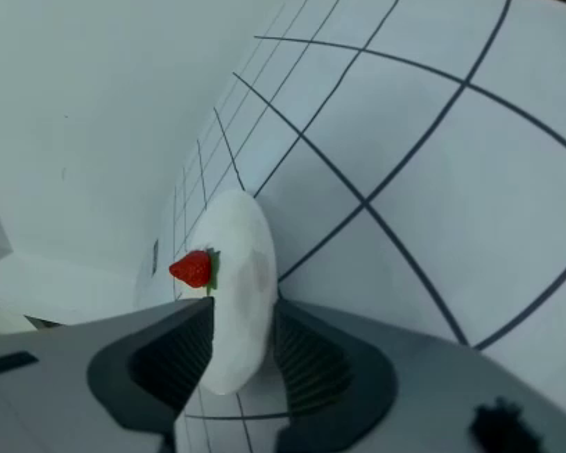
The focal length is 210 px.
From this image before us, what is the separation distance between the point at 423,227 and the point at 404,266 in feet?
0.052

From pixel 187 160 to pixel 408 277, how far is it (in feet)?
1.285

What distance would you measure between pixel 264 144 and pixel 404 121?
0.362 feet

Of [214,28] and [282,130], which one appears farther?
[214,28]

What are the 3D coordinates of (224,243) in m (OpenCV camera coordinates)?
(-0.046, 0.014, 0.163)

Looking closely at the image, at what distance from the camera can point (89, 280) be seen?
65.8cm

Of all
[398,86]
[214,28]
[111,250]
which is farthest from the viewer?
[111,250]

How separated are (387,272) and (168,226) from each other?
0.378 metres

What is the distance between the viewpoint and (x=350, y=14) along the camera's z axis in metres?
0.109

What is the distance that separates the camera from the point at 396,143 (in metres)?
0.085

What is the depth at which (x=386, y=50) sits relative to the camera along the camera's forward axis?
0.293 feet

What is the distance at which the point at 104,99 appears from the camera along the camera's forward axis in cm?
26.8

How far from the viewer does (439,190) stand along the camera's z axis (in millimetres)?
71

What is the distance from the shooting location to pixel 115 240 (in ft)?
1.941

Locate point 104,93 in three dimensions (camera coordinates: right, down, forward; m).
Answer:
(-0.336, -0.250, 0.261)

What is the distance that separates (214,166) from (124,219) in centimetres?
49.7

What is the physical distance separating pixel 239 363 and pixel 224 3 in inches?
18.85

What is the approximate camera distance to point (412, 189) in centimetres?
7.9

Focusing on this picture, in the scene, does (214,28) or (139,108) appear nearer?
(214,28)

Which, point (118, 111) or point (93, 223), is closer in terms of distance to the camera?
point (118, 111)

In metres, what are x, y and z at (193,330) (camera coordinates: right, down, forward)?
(-0.038, 0.048, 0.085)

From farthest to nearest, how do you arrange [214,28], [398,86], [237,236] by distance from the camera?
[214,28]
[237,236]
[398,86]

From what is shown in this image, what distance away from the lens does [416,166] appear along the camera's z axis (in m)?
0.078
